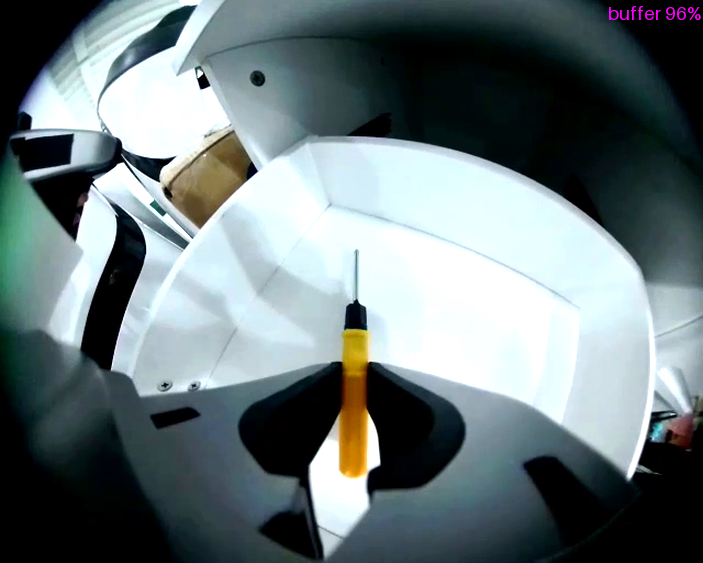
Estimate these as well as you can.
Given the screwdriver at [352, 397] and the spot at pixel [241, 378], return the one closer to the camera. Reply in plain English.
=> Closer: the screwdriver at [352, 397]
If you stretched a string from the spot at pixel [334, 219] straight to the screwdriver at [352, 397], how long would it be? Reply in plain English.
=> Around 17.4 centimetres, point to point.
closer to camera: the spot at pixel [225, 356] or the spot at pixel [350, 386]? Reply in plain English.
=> The spot at pixel [350, 386], it seems.
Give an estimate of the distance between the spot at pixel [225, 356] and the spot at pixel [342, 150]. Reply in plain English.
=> Just about 22.4 centimetres.
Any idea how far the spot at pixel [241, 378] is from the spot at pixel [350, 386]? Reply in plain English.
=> Around 11.0 centimetres.
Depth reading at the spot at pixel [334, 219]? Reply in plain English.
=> Maybe 18.4 centimetres.
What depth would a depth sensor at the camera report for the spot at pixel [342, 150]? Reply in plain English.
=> The depth is 12.1 centimetres.
